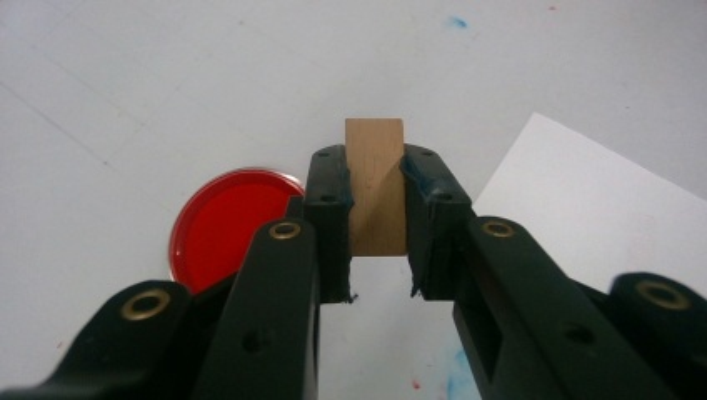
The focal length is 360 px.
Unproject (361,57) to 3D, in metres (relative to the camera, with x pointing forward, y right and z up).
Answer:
(0.220, 0.004, 0.087)

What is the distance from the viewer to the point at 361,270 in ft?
0.598

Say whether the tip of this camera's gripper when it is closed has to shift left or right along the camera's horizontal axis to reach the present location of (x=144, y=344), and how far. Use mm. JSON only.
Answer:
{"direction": "left", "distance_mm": 35}

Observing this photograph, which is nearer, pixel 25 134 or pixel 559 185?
pixel 559 185

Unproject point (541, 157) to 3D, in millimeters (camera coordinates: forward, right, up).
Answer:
(196, 102, 23)

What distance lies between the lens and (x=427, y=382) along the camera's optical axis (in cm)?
16.6

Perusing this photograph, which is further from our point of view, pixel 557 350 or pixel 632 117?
pixel 632 117

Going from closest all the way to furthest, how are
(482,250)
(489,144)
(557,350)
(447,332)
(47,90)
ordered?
1. (557,350)
2. (482,250)
3. (447,332)
4. (489,144)
5. (47,90)

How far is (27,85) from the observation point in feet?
0.739

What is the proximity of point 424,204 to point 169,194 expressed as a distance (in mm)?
164

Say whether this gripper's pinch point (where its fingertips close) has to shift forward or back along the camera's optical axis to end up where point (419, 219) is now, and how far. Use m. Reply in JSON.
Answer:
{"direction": "back", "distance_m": 0.018}

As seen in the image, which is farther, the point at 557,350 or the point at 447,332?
the point at 447,332

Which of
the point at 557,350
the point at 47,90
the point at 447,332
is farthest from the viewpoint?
the point at 47,90

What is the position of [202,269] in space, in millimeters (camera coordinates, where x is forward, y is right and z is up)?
(173, -72, -33)

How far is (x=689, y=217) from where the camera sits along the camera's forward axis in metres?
0.183

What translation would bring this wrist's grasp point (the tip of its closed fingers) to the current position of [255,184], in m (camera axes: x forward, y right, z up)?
(0.077, -0.055, 0.004)

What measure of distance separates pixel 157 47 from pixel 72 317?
16.5cm

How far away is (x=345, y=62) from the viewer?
0.720 ft

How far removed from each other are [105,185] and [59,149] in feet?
0.134

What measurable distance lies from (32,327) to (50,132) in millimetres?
112

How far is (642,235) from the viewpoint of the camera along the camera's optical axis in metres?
0.181

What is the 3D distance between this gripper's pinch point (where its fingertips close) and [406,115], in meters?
0.111

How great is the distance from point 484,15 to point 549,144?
0.093m

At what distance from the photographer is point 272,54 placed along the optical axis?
0.224 meters

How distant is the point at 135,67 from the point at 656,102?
30.9 centimetres

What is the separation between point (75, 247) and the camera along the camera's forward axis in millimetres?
192

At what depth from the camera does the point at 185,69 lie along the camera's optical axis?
0.733 ft
